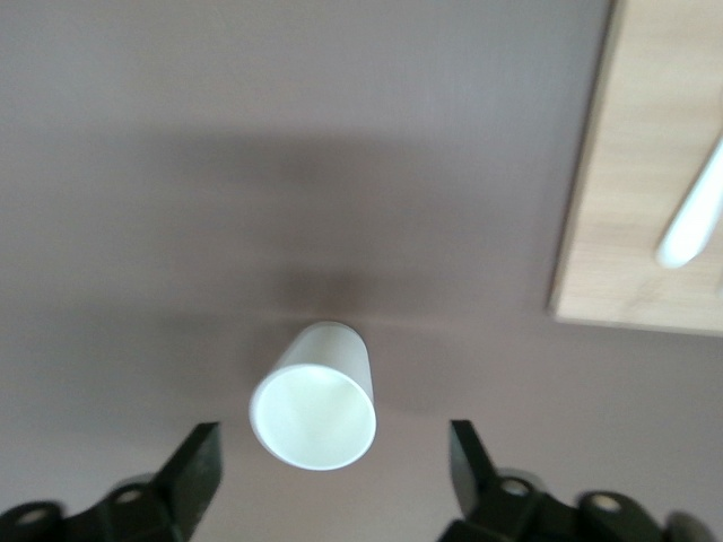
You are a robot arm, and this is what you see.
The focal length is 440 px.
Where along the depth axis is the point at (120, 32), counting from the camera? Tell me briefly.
The camera is separated from the point at (120, 32) by 27.7 centimeters.
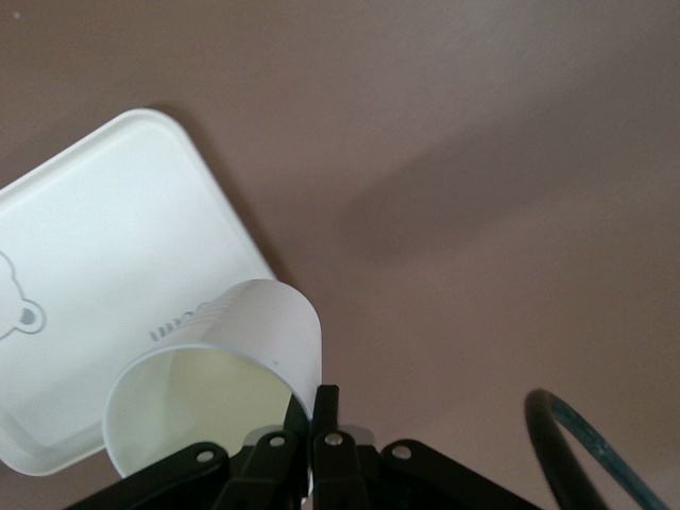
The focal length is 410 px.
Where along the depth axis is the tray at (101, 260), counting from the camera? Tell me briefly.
The camera is separated from the tray at (101, 260) by 31.8 centimeters.
